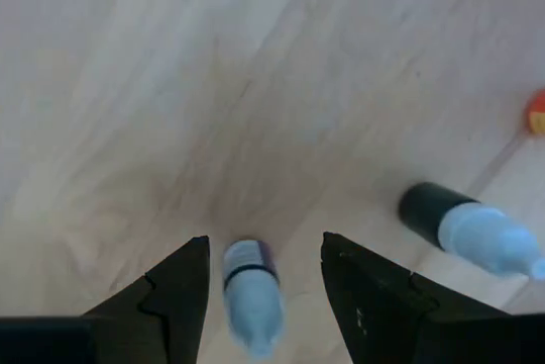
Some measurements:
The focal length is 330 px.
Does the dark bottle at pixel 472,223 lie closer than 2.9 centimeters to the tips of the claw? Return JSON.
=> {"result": false}
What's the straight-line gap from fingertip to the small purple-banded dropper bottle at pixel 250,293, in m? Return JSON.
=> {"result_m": 0.023}
